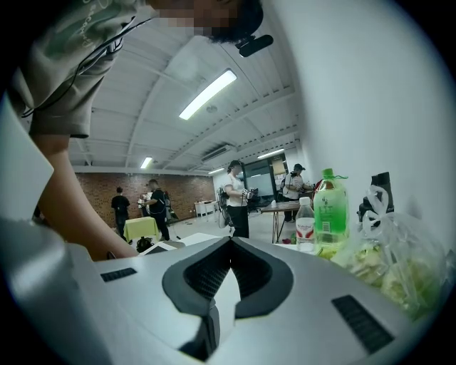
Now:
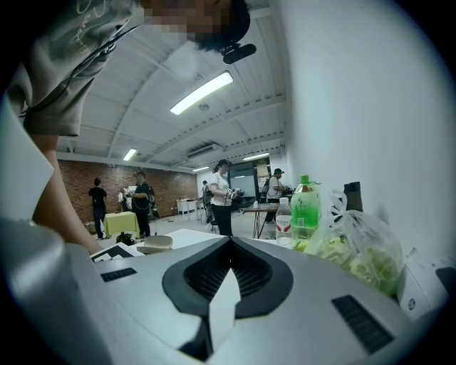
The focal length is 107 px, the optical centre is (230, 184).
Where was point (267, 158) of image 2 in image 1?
[282, 154]
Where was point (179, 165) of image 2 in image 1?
[194, 168]
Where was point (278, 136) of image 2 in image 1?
[291, 130]
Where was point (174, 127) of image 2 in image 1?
[186, 132]
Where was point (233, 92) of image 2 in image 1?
[239, 90]
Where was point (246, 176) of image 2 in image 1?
[262, 174]
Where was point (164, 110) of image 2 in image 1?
[173, 116]
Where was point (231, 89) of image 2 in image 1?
[236, 87]
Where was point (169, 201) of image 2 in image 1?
[188, 204]
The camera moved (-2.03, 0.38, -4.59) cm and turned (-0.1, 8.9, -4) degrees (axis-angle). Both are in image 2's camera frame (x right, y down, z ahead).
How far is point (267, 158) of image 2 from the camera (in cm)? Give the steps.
In image 1: (282, 154)
Lens distortion: small
Corrected for the turn = (282, 154) rotated by (0.1, -8.9, 4) degrees = (265, 159)
Parallax in x = 265 - 267 = -2 px, too small to triangulate
Estimated depth ≈ 463.5 cm
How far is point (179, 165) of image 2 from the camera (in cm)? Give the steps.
In image 1: (194, 168)
Lens distortion: small
Corrected for the turn = (194, 168) rotated by (0.1, -8.9, 4) degrees = (176, 163)
Parallax in x = 176 - 179 = -3 px, too small to triangulate
Estimated depth ≈ 472.1 cm
